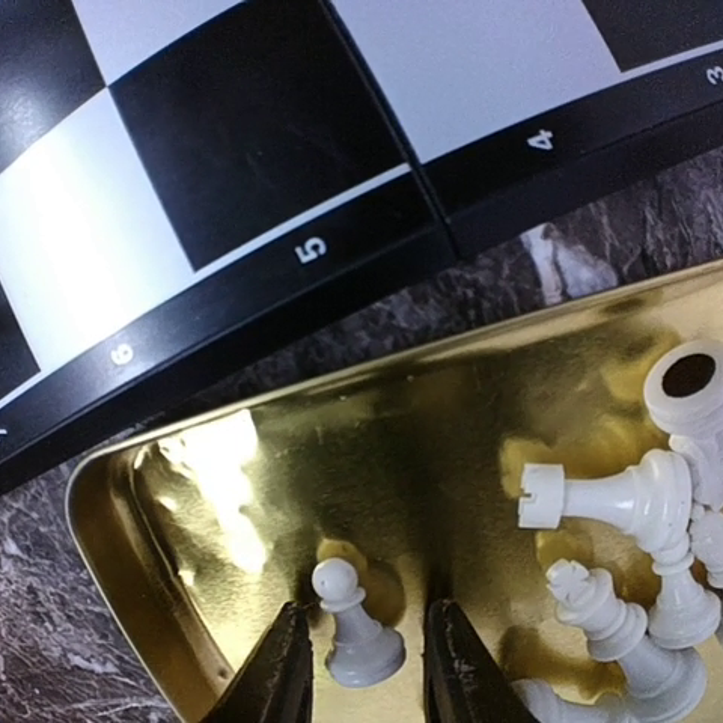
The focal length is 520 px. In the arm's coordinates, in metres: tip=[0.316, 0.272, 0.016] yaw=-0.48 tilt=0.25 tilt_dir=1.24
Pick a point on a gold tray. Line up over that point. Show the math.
Gold tray: pixel (395, 454)
Going straight down, the gripper lands at: (367, 624)
Error right in the image: about 0.004 m
Error up in the image: about 0.037 m
Image right, in the arm's axes = (cos(yaw), sin(yaw)) = (cos(-0.48), sin(-0.48)) = (0.887, -0.462)
Image up, in the arm's axes = (-sin(yaw), cos(yaw)) = (0.462, 0.887)
Move = error right * image right + error up * image up = 0.004 * (0.887, -0.462) + 0.037 * (0.462, 0.887) = (0.021, 0.031) m
New position = tip + move = (0.316, 0.272) + (0.021, 0.031) = (0.337, 0.303) m
Distance to move = sqrt(0.021^2 + 0.031^2) = 0.037 m
Lined up already (within 0.02 m)? 0.037 >= 0.02, so no
